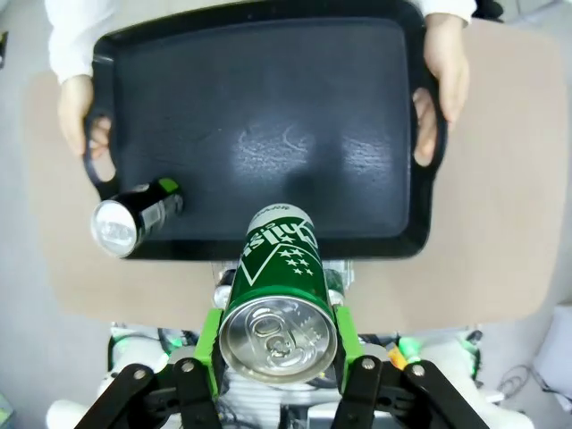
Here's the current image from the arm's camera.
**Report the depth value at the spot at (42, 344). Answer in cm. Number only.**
195.3

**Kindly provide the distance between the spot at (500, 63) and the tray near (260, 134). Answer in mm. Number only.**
464

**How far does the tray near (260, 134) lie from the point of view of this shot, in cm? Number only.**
34.9

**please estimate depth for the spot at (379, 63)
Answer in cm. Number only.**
31.5

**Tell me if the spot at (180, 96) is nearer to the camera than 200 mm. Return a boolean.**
False

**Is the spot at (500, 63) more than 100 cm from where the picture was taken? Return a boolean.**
False

